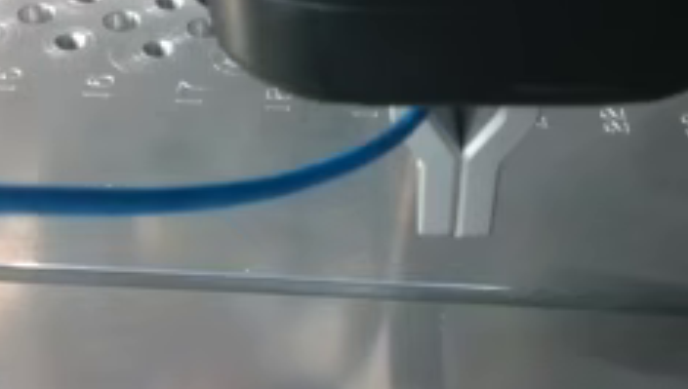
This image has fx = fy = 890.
Distance from camera to the point at (144, 334): does it exceed 80 mm? True or false?
Answer: True.
How far away from the viewer does the point at (253, 384) sit?
Answer: 151 mm.
Say how far the point at (291, 124) is from the point at (253, 384).
Answer: 67 mm.
Could you estimate how far the point at (475, 369) is from the camera?
Answer: 156 mm.
What depth does the camera see the point at (560, 337) at?
Answer: 162 mm.
